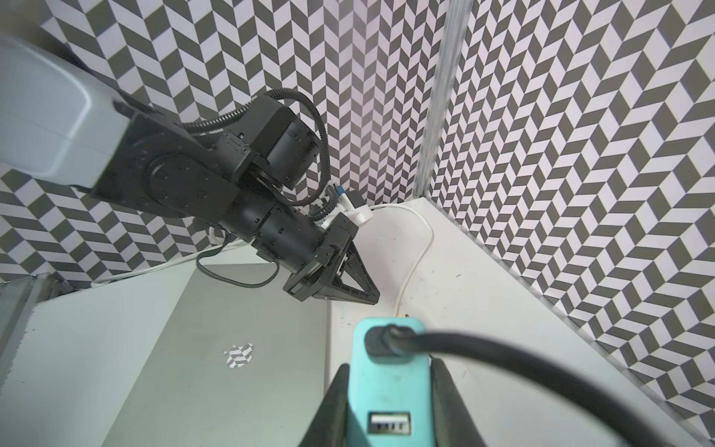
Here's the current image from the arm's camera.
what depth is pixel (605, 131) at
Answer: 347 mm
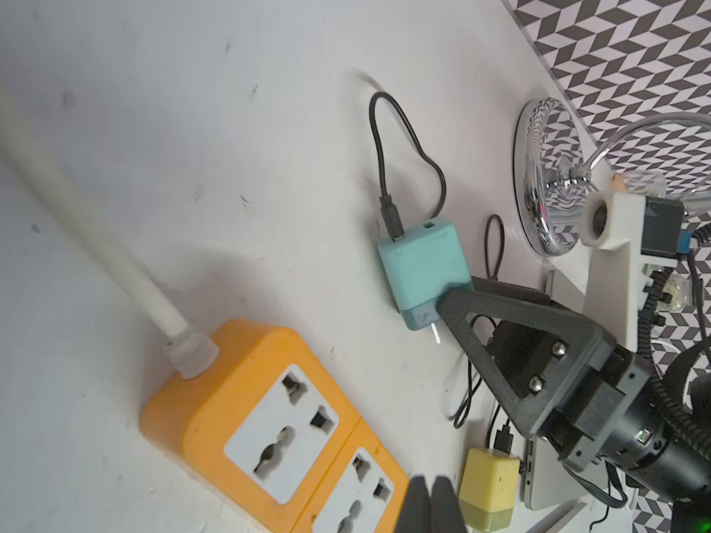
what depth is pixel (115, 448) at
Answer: 139 mm
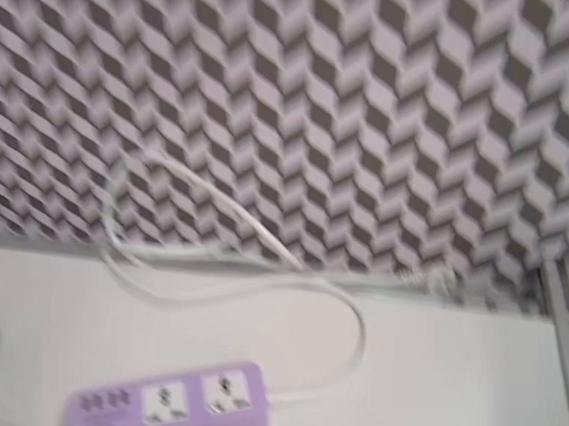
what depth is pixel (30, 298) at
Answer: 470 mm
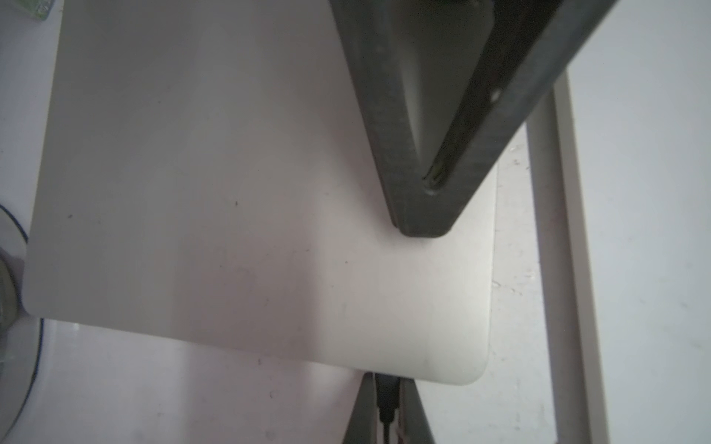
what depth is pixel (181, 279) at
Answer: 112 mm
